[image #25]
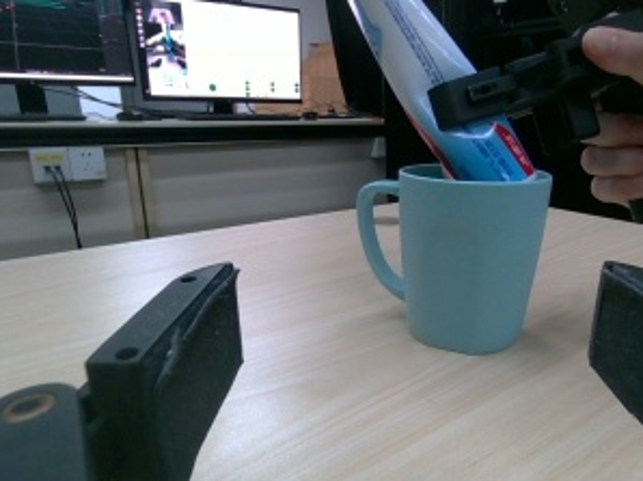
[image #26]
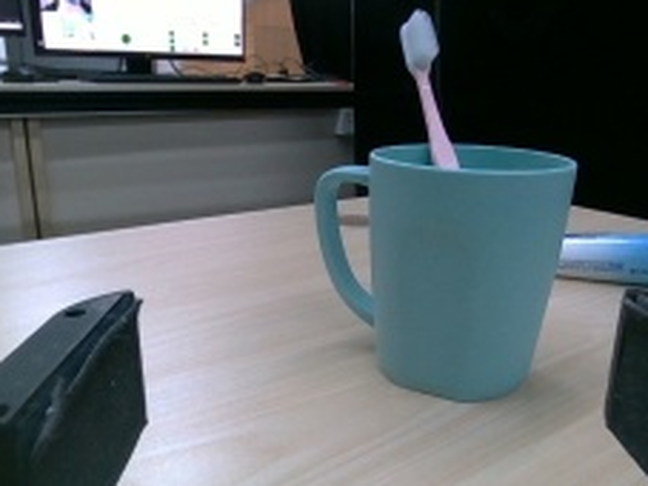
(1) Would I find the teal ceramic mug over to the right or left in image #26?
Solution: right
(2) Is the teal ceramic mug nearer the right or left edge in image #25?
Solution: right
